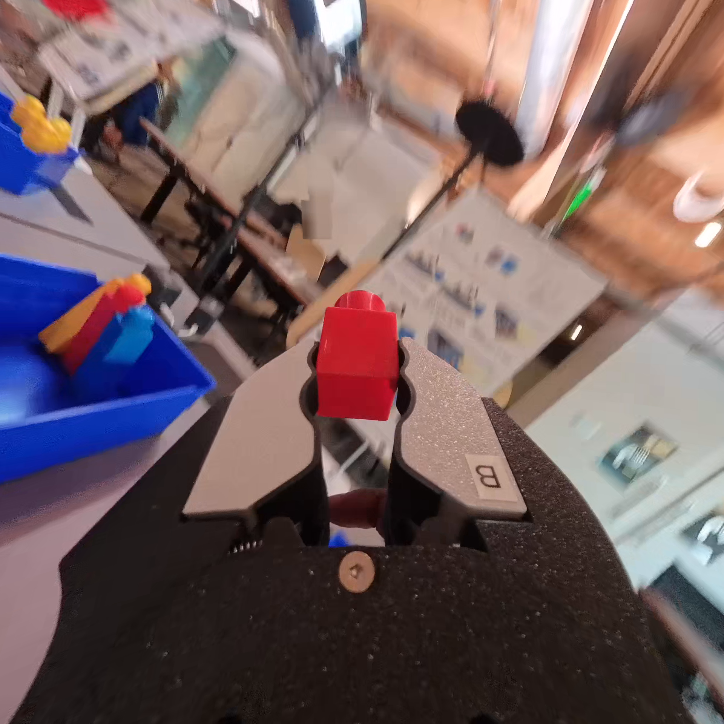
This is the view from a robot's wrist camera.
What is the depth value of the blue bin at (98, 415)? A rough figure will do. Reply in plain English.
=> The camera is separated from the blue bin at (98, 415) by 264 mm.
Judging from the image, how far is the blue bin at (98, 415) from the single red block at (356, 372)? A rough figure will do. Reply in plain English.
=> The blue bin at (98, 415) and the single red block at (356, 372) sit about 276 mm from each other.
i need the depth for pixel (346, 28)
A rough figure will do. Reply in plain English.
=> In camera coordinates, pixel (346, 28) has a depth of 593 mm.
